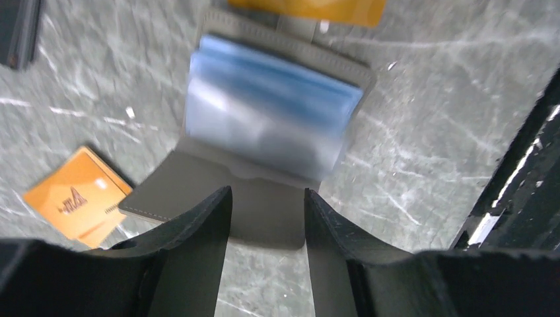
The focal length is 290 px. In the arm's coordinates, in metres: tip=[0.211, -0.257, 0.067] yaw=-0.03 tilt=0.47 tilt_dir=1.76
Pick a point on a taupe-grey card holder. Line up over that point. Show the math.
Taupe-grey card holder: at (199, 168)
Where the gripper would land: (276, 162)
Error right in the picture ≈ -0.049 m
Error up in the picture ≈ -0.003 m
Picture right, in the arm's axes = (cos(yaw), sin(yaw)) = (cos(-0.03), sin(-0.03)) = (1.000, -0.030)
Picture up, in the arm's axes = (-sin(yaw), cos(yaw)) = (0.030, 1.000)
Move = error right · picture right + error up · picture up = -0.049 · (1.000, -0.030) + (-0.003) · (0.030, 1.000) = (-0.049, -0.002) m
Goal = tip + move = (0.211, -0.257) + (-0.049, -0.002) = (0.162, -0.259) m
Distance to move = √((-0.049)² + (-0.002)²) = 0.049 m
Already lined up (within 0.02 m)? 0.049 ≥ 0.02, so no
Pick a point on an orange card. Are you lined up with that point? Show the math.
Orange card: at (74, 198)
Where the gripper would land: (276, 162)
Error right in the picture ≈ -0.169 m
Error up in the picture ≈ -0.049 m
Picture right, in the arm's axes = (cos(yaw), sin(yaw)) = (cos(-0.03), sin(-0.03)) = (1.000, -0.030)
Picture up, in the arm's axes = (-sin(yaw), cos(yaw)) = (0.030, 1.000)
Move = error right · picture right + error up · picture up = -0.169 · (1.000, -0.030) + (-0.049) · (0.030, 1.000) = (-0.170, -0.044) m
Goal = tip + move = (0.211, -0.257) + (-0.170, -0.044) = (0.041, -0.301) m
Distance to move = √((-0.170)² + (-0.044)²) = 0.176 m
Lined up (within 0.02 m)? 0.176 ≥ 0.02, so no
